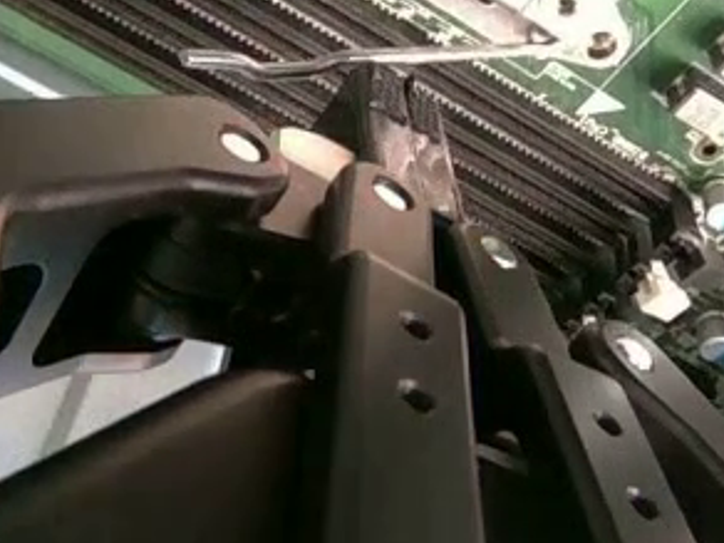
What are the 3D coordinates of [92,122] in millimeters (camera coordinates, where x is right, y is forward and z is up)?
(-29, 106, 16)

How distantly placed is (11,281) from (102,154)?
0.64 inches

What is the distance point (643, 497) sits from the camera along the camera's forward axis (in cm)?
9.6

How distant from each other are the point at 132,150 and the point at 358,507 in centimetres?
5.1

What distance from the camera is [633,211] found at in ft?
0.67

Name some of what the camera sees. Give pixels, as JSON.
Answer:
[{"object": "thin wire socket lever", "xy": [269, 70]}]

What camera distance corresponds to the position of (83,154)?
0.10 meters

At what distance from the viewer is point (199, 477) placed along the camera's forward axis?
78 mm

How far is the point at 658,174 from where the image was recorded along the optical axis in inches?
7.90

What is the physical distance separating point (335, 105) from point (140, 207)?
0.07 metres

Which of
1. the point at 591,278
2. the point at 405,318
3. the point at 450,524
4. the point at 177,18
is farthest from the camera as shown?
the point at 591,278

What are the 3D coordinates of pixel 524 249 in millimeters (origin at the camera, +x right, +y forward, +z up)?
(35, 216, 5)

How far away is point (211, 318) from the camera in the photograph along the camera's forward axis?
0.387 feet

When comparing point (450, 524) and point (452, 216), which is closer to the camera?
point (450, 524)

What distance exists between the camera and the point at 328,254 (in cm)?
11.3

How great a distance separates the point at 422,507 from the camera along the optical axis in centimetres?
7.7

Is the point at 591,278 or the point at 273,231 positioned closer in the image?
the point at 273,231

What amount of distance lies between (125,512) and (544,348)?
0.06 metres
